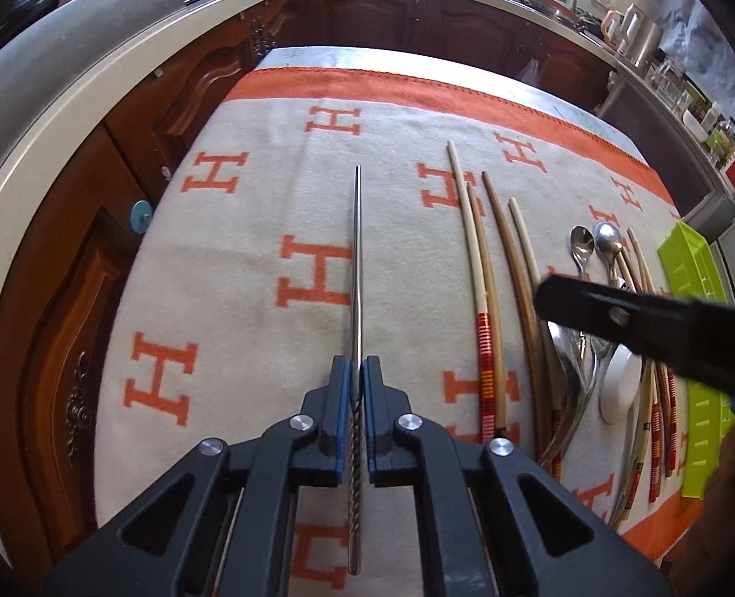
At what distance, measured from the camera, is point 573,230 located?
18.3cm

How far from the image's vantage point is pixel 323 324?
0.147 metres

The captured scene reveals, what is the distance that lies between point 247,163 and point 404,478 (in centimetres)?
21.2

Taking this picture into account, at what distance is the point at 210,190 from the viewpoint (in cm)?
17.5

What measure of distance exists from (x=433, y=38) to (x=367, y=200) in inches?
35.04

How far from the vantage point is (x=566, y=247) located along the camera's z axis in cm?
18.5

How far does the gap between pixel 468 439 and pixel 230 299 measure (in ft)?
0.470

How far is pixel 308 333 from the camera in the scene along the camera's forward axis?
144 millimetres

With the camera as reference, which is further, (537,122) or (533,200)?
(537,122)

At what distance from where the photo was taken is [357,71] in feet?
0.845

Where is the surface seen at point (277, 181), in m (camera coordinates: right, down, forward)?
(-0.060, -0.078, 0.181)

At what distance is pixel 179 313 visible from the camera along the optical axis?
14.0cm

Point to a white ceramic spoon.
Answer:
(620, 386)

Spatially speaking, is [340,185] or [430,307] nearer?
[430,307]

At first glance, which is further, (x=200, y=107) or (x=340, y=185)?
(x=200, y=107)

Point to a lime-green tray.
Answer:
(692,271)

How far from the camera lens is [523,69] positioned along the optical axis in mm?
670

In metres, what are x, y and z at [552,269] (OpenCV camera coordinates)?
(0.128, -0.018, 0.175)

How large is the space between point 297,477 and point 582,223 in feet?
0.869
